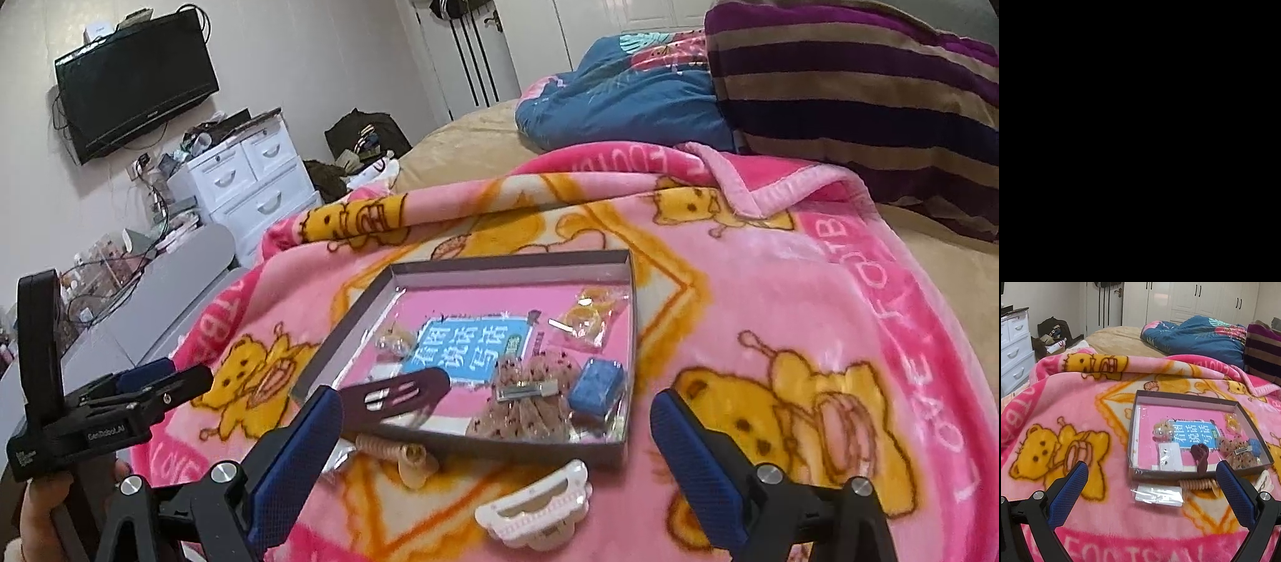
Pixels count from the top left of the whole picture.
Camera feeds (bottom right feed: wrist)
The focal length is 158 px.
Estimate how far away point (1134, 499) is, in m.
0.224
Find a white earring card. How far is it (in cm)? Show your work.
Location: (1170, 455)
Endpoints: (1158, 458), (1181, 455)
Apparent size = √((1181 - 1158)² + (458 - 455)²) = 23 px
Real size ≈ 4.2 cm
Distance from the camera = focal length · real size / apparent size = 158 · 4.2 / 23 = 28.9 cm
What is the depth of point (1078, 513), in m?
0.189
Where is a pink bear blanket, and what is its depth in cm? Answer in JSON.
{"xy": [1036, 411], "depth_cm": 31.4}
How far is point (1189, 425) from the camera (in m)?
0.369
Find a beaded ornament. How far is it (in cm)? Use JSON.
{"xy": [1163, 429], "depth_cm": 31.5}
